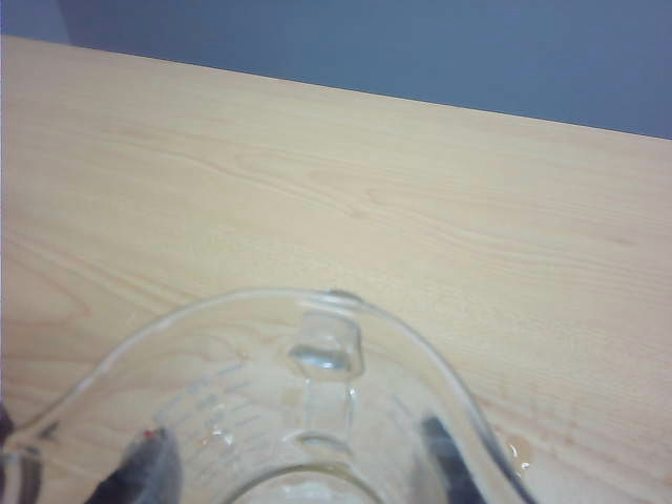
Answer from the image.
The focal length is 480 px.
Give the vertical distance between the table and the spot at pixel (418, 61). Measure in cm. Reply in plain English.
Its height is 3.8 centimetres.
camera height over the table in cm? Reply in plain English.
The camera is at 17.1 centimetres.
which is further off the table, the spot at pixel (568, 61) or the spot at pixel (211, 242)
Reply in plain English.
It's the spot at pixel (568, 61).
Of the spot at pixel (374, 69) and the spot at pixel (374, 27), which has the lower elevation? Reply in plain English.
The spot at pixel (374, 69) is lower.
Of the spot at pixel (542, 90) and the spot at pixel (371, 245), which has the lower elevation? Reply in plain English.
It's the spot at pixel (371, 245).
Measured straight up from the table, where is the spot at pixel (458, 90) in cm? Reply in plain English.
Its height is 1.6 centimetres.
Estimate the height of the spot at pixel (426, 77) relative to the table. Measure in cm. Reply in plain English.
Its height is 2.4 centimetres.
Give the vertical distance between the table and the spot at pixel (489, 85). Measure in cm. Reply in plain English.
It's 2.4 centimetres up.
